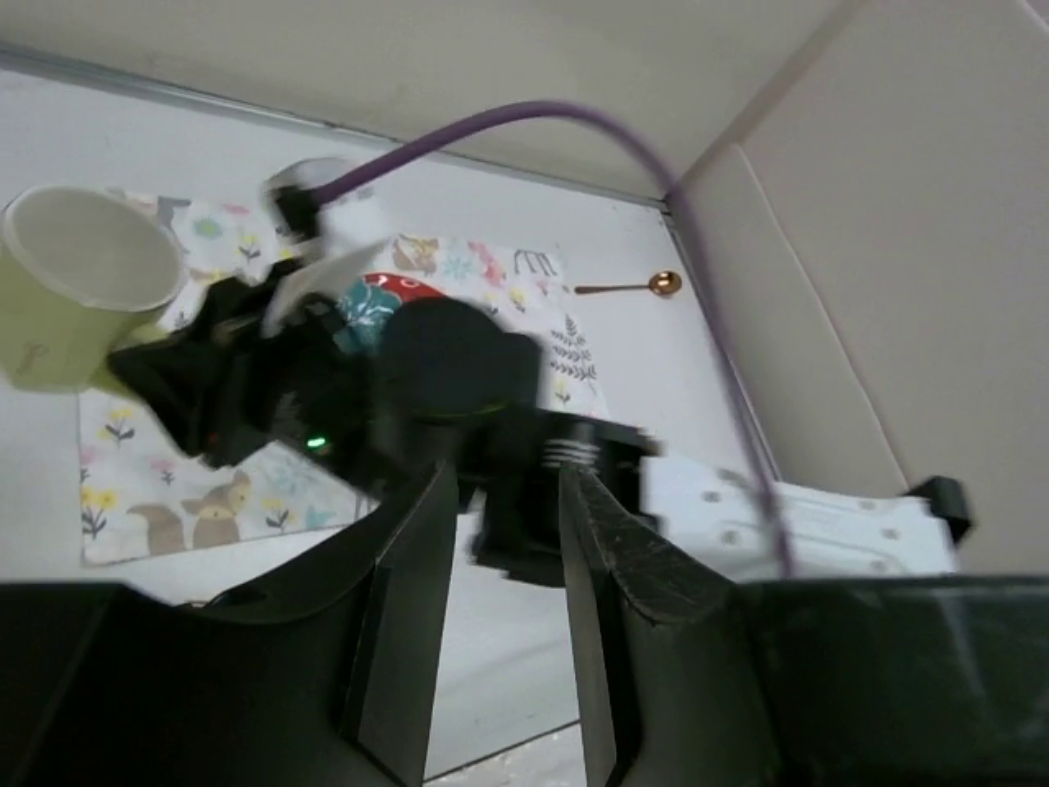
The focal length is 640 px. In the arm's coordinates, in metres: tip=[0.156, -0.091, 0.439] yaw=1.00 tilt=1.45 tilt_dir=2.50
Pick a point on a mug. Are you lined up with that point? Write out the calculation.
Mug: at (92, 269)
Spot straight below the gripper: (231, 686)
Offset right in the picture ≈ -0.146 m
Offset up in the picture ≈ 0.193 m
Picture right, in the arm's axes = (cos(yaw), sin(yaw)) = (cos(1.00), sin(1.00)) = (0.540, 0.841)
Picture up, in the arm's axes = (-sin(yaw), cos(yaw)) = (-0.841, 0.540)
Move = offset right × picture right + offset up × picture up = -0.146 × (0.540, 0.841) + 0.193 × (-0.841, 0.540) = (-0.241, -0.019) m
New position = tip + move = (0.156, -0.091) + (-0.241, -0.019) = (-0.085, -0.110) m
Length of the move = √((-0.241)² + (-0.019)²) = 0.242 m
Lined up (within 0.02 m)? 0.242 ≥ 0.02, so no
